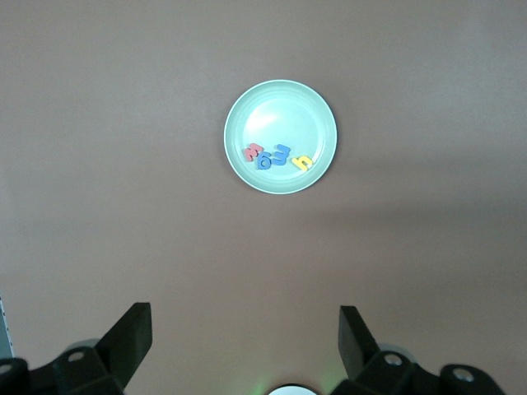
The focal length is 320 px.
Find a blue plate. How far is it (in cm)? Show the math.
Position in the image: (281, 127)
Opposite edges: (280, 80), (280, 193)
Apparent span = 193 − 80 = 113 px
True span ≈ 19.8 cm
Depth = focal length × true span ÷ apparent span = 320 × 19.8 ÷ 113 = 56.1 cm
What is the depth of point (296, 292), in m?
0.66
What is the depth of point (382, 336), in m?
0.66
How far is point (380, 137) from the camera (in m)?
0.57
